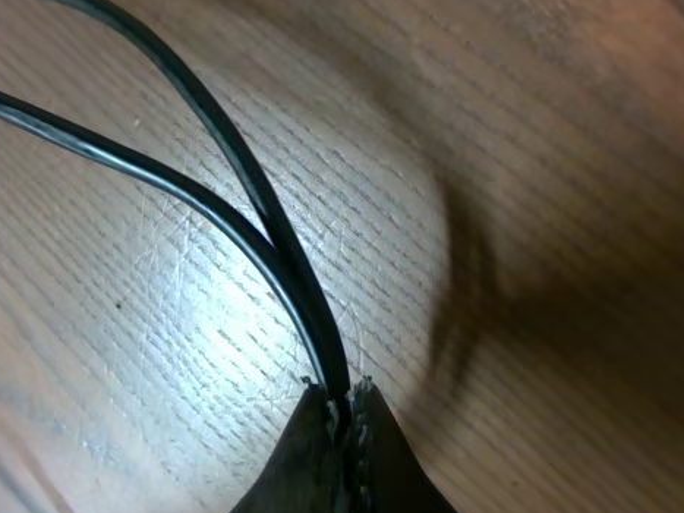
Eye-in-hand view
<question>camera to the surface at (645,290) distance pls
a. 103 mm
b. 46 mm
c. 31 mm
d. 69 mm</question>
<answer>a</answer>
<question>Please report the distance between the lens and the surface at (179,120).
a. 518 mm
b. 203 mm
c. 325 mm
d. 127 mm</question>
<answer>d</answer>
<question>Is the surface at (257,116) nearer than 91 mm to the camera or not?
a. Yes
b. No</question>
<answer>b</answer>
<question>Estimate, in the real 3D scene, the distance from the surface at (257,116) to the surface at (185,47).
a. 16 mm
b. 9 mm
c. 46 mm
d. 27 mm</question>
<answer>d</answer>
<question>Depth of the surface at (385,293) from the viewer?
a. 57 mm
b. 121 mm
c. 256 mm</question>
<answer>b</answer>
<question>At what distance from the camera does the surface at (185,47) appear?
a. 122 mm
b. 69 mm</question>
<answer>a</answer>
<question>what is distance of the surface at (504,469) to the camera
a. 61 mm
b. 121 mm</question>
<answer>b</answer>
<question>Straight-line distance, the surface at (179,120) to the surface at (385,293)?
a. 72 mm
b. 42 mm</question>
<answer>a</answer>
